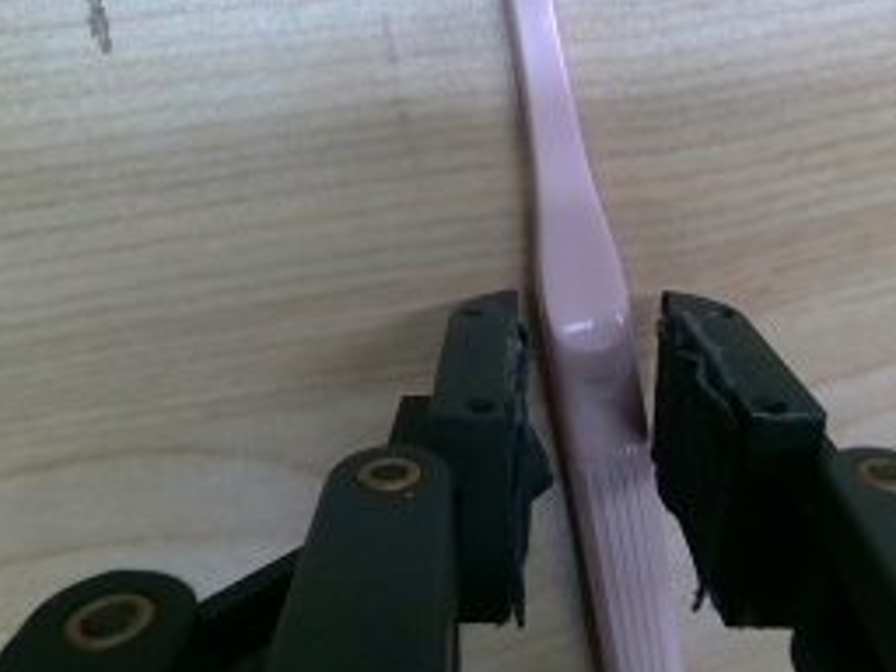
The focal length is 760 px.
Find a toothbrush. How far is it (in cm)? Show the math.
Pixel: (579, 267)
Edge pixels: (546, 353), (633, 339)
Size in pixels = sqrt((633 - 546)**2 + (353 - 339)**2) = 88 px
Physical size ~ 1.1 cm
Distance from the camera = focal length * physical size / size in pixels = 760 * 1.1 / 88 = 9.5 cm
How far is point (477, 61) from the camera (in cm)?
10.0
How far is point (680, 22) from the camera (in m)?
0.102
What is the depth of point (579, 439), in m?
0.097
